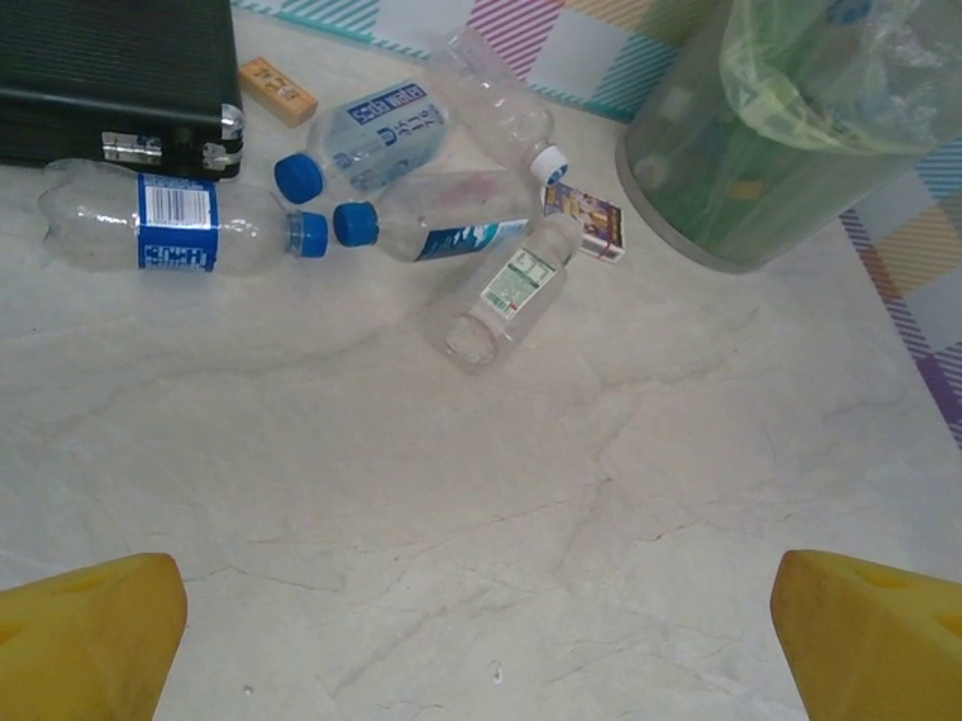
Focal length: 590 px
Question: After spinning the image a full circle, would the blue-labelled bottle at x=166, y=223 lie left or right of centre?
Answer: left

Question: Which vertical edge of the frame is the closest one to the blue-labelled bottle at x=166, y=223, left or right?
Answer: left

